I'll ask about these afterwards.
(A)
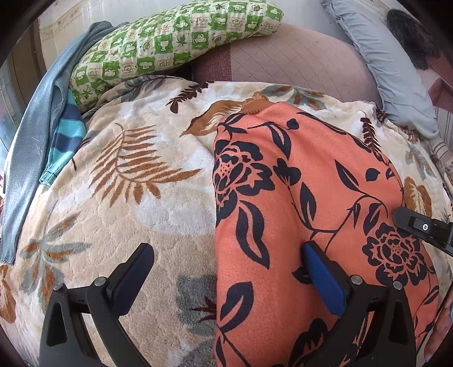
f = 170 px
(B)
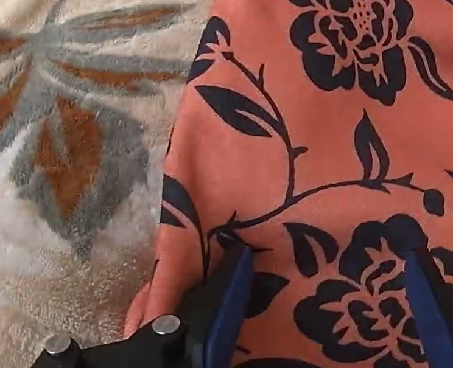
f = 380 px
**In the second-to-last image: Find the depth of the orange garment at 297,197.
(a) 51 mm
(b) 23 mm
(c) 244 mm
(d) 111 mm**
(d) 111 mm

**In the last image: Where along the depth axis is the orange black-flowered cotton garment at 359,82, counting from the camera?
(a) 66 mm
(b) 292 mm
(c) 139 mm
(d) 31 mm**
(c) 139 mm

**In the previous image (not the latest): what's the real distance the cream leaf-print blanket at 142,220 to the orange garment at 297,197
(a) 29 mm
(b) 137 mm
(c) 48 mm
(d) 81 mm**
(b) 137 mm

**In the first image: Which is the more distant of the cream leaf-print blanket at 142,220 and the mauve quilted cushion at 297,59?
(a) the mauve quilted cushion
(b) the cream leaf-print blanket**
(a) the mauve quilted cushion

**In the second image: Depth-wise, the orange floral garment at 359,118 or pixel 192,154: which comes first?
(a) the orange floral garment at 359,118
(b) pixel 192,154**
(b) pixel 192,154

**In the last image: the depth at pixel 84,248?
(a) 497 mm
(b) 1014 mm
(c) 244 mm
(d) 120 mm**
(d) 120 mm

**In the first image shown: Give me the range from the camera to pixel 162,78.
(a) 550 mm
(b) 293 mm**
(b) 293 mm

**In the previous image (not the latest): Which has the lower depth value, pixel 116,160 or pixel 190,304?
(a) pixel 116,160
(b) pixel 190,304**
(b) pixel 190,304

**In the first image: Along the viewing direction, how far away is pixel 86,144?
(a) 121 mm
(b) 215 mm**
(b) 215 mm

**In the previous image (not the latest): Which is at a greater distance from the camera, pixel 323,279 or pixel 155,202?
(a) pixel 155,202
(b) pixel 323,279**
(a) pixel 155,202

